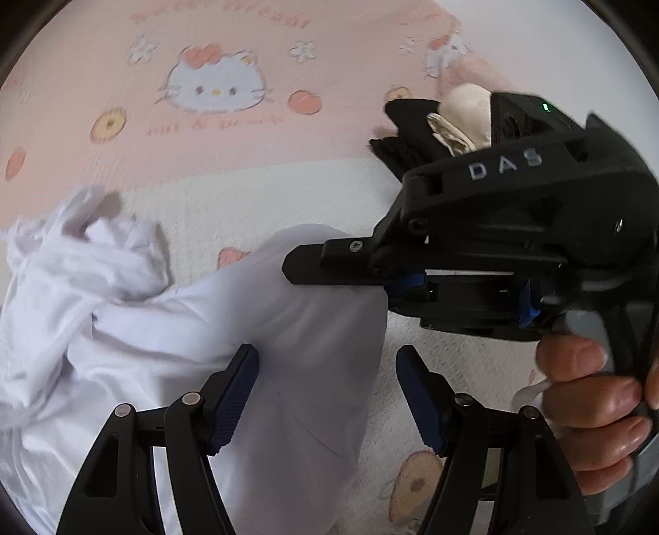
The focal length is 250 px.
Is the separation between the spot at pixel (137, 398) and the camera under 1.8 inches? No.
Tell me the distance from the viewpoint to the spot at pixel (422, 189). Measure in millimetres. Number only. 62
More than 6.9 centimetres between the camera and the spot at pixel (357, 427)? Yes.
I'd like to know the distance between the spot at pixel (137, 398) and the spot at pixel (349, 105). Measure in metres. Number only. 0.557
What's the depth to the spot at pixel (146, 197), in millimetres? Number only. 207
